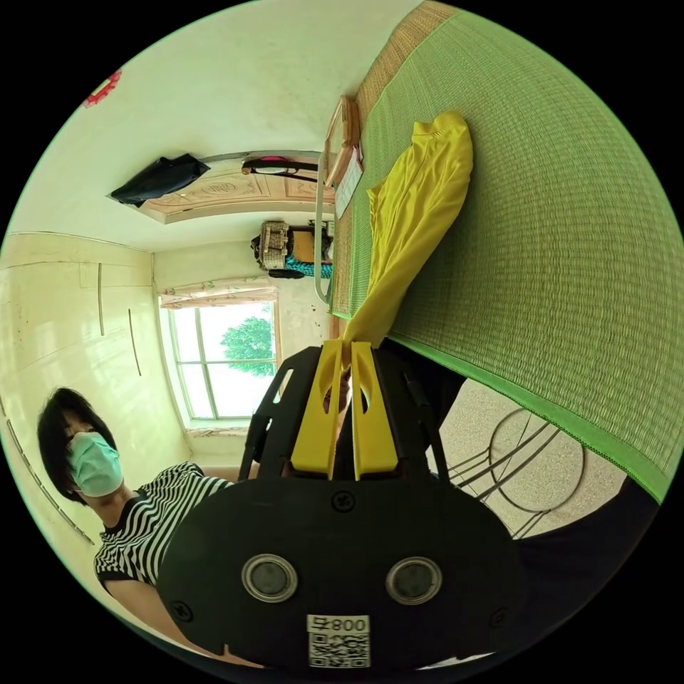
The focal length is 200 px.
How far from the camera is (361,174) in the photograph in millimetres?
658

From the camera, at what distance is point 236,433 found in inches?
152.06

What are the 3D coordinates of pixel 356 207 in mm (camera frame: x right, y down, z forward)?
(41, -616, 763)

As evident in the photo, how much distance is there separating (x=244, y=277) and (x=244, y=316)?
777 millimetres

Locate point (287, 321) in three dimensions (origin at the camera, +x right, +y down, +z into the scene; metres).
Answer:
(-1.142, -0.506, 3.739)

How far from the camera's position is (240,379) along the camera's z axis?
4.032 metres

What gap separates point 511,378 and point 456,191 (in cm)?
29.7

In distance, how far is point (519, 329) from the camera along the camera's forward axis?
0.648 ft

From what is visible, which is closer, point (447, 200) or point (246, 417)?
point (447, 200)

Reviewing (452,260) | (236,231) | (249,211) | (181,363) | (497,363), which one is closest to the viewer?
(497,363)

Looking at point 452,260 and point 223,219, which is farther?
point 223,219

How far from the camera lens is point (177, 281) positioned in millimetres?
2926

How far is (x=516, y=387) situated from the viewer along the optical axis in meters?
0.199

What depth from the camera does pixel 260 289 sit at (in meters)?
3.358

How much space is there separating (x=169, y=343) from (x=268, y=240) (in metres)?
3.222

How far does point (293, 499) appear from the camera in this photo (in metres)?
0.045

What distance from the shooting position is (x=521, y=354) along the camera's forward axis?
0.193 meters

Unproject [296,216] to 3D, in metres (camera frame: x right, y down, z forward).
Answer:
(-0.684, -1.773, 2.354)

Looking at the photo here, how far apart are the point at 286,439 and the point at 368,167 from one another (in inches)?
36.33

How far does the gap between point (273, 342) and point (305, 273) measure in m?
1.577

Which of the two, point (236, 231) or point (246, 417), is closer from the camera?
point (236, 231)

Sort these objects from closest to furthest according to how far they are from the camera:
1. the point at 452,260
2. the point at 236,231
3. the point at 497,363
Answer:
the point at 497,363 → the point at 452,260 → the point at 236,231

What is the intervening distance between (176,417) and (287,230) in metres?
4.751
